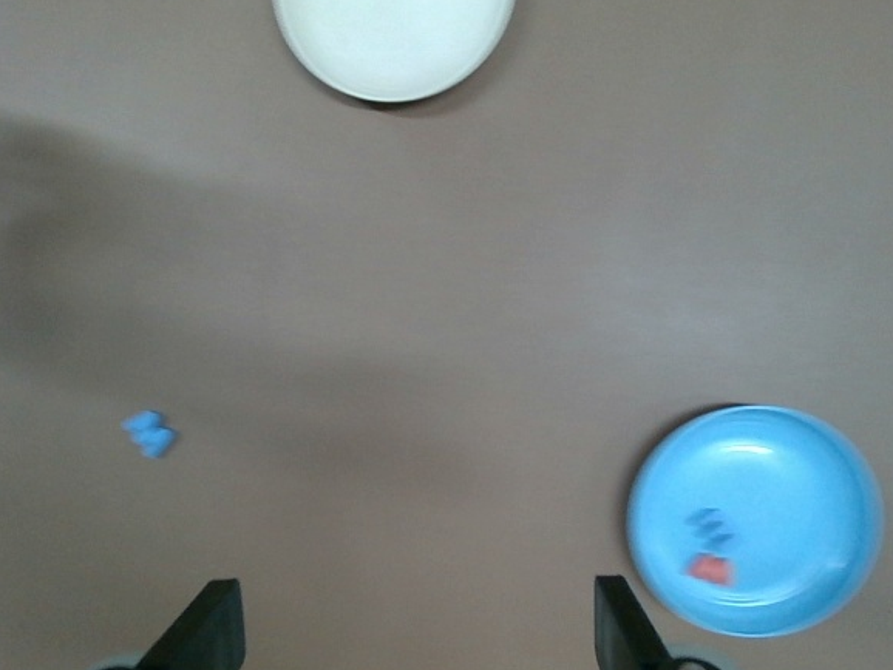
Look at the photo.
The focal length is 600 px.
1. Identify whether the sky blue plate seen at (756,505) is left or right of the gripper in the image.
right
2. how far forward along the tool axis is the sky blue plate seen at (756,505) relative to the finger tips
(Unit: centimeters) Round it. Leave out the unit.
33
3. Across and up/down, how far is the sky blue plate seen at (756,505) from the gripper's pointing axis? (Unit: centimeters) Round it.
right 27, down 10
